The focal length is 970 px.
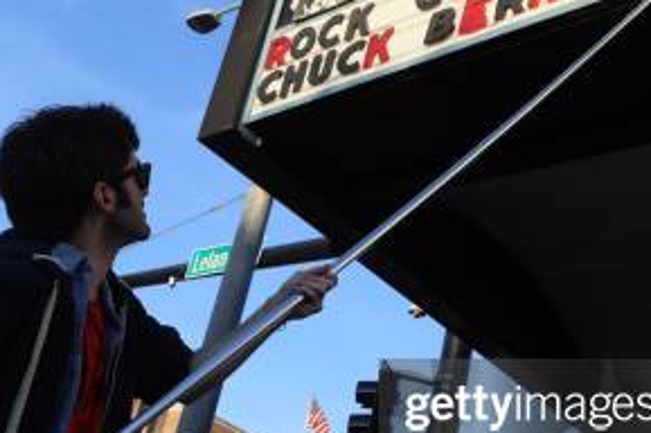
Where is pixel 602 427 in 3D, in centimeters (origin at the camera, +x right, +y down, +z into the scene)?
(246, 189, 877)

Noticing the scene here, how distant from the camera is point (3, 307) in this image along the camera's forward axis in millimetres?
1710

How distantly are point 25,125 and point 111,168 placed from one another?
0.72 ft

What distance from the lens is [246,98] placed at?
17.2ft

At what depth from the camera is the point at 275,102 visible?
507 cm

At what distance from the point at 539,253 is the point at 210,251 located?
341 centimetres

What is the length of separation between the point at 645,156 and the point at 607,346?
298cm

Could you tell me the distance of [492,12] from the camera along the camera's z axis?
14.0 ft

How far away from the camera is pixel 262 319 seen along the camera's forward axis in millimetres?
2059

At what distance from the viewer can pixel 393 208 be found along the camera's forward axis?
5776 mm

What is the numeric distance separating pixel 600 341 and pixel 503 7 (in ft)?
14.1

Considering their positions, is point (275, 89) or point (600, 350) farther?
point (600, 350)

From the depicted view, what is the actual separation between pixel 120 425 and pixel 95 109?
0.73 meters

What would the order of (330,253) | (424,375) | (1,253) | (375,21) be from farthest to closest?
(424,375), (330,253), (375,21), (1,253)

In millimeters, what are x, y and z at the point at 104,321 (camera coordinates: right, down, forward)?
(-489, 231, 2108)

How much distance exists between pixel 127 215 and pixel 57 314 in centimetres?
40

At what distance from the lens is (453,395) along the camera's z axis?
25.9ft

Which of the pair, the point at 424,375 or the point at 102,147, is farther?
the point at 424,375

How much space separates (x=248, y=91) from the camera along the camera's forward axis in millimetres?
5250

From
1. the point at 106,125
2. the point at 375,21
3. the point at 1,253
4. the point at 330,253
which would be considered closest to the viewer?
the point at 1,253

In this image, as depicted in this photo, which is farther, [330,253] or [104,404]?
[330,253]

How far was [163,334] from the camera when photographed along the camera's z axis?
94.1 inches

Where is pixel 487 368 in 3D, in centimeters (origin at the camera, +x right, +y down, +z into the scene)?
(134, 127, 813)
